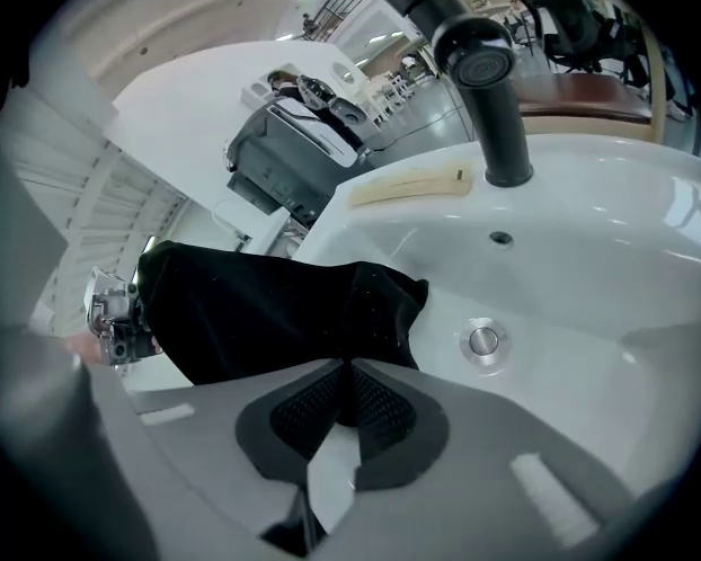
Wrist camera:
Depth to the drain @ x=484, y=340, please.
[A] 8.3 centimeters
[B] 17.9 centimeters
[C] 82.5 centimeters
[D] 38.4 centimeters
[B]
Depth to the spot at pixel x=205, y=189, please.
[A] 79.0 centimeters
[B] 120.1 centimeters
[B]
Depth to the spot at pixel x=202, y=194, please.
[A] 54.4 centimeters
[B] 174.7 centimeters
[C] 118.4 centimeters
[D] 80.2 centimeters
[C]
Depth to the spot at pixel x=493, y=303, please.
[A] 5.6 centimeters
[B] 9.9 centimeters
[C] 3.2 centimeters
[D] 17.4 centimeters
[D]
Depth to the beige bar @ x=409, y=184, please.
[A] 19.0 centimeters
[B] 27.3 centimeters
[A]
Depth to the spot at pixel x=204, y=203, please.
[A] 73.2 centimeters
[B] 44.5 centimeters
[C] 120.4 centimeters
[C]
